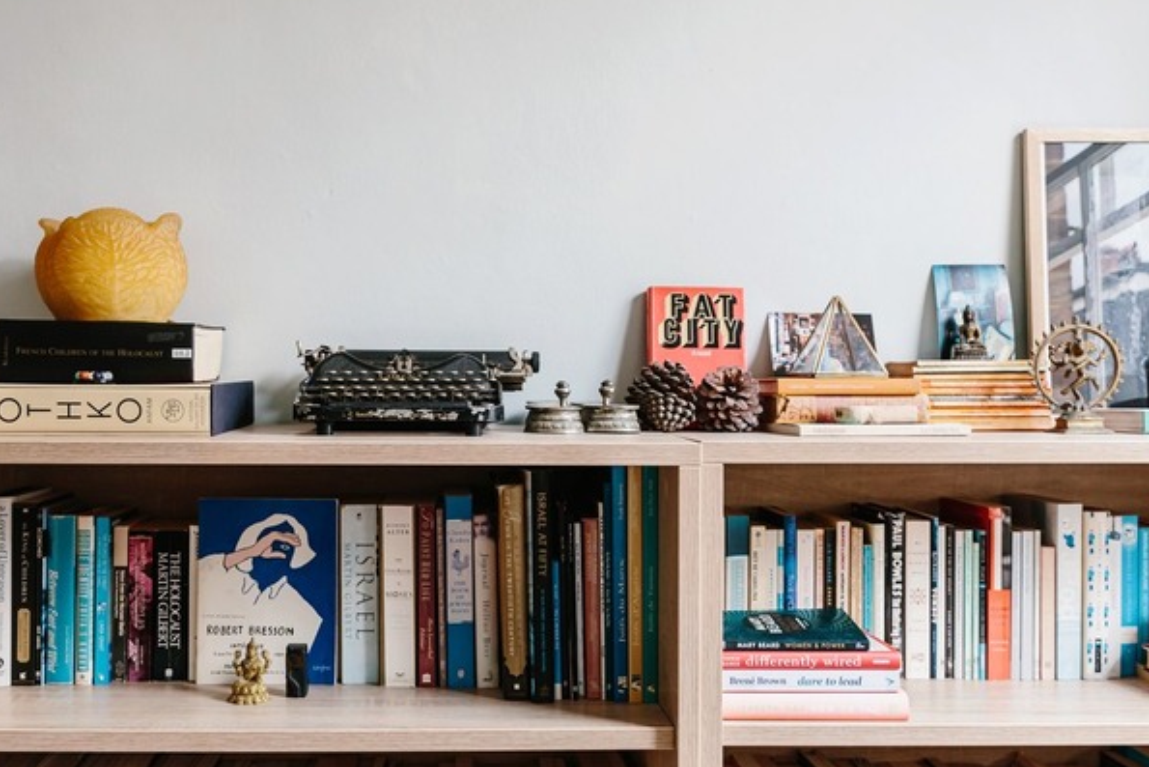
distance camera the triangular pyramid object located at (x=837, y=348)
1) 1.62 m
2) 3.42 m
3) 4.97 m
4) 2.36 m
1)
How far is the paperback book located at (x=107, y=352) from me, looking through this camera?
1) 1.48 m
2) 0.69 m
1)
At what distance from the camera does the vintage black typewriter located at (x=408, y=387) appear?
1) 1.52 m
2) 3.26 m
1)
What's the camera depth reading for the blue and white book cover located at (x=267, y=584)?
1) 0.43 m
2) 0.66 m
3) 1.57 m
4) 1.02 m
3)
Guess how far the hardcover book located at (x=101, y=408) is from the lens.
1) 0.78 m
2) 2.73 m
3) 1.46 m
3)
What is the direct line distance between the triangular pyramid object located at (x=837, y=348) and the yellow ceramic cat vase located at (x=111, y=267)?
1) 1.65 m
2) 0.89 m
2)
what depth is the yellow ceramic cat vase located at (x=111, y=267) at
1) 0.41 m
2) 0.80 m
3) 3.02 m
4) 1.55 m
4)
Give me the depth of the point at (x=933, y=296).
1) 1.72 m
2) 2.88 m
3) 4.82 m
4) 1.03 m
1)
